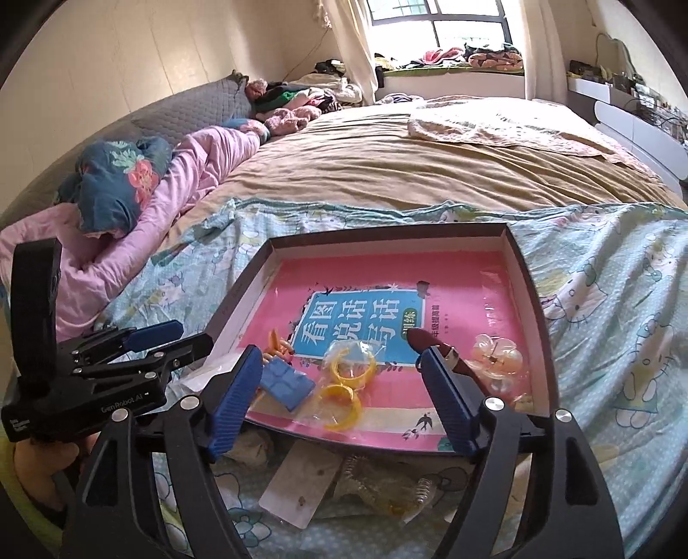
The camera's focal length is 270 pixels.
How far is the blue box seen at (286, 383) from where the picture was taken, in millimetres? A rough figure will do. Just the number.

192

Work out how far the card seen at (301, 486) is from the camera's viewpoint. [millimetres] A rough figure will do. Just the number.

142

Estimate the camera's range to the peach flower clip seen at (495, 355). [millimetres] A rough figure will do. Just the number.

158

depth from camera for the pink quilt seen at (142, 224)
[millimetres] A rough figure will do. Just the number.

532

